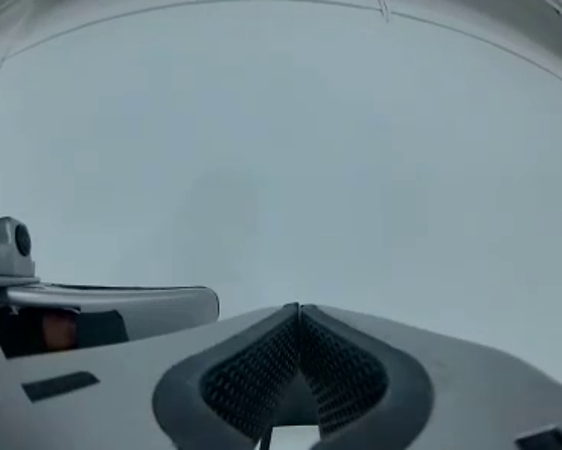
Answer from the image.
The spot at pixel <169, 200> is at a depth of 24 inches.
Measured from the camera, the spot at pixel <207, 93> is 25 inches away.
The spot at pixel <381, 287> lies at roughly 23 inches from the camera.
Comparing the spot at pixel <290, 267> and the spot at pixel <140, 28>, the smaller distance from the camera belongs to the spot at pixel <290, 267>.
The camera is separated from the spot at pixel <471, 159> by 24 inches.
